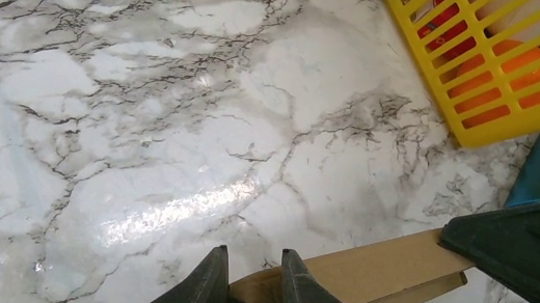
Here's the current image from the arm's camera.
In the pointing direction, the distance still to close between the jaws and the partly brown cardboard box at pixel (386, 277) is 0.006 metres.
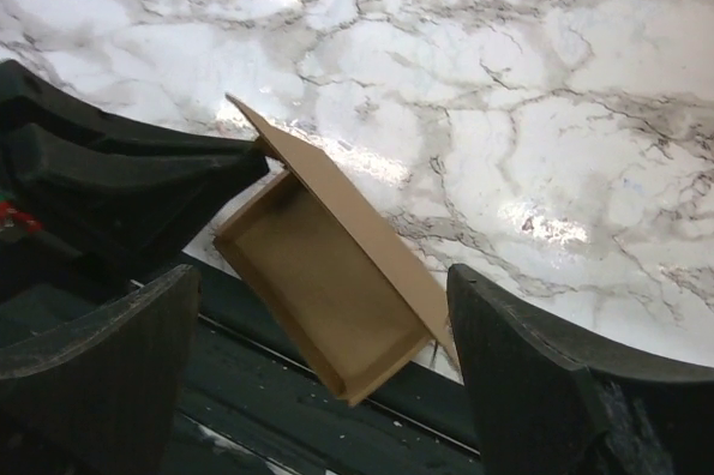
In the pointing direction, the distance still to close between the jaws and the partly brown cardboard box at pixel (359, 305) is 0.073 metres.
